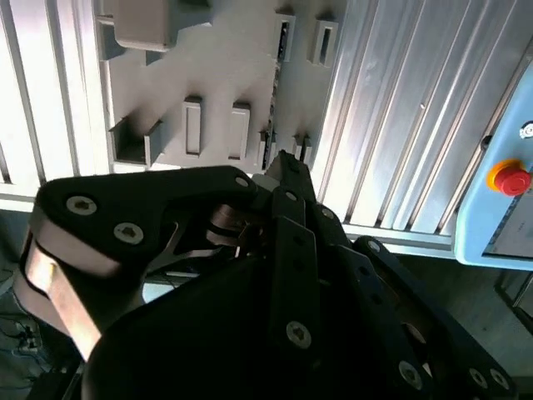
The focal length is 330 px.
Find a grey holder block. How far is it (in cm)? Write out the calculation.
Location: (322, 46)
Edges: (313, 41), (334, 45)
Span in pixels = √((334 - 313)² + (45 - 41)²) = 21 px
Real span ≈ 1.8 cm
Depth = focal length × real span / span in pixels = 330 × 1.8 / 21 = 28.3 cm
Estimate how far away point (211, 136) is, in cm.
33.9
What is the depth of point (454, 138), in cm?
34.9
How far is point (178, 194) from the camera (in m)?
0.096
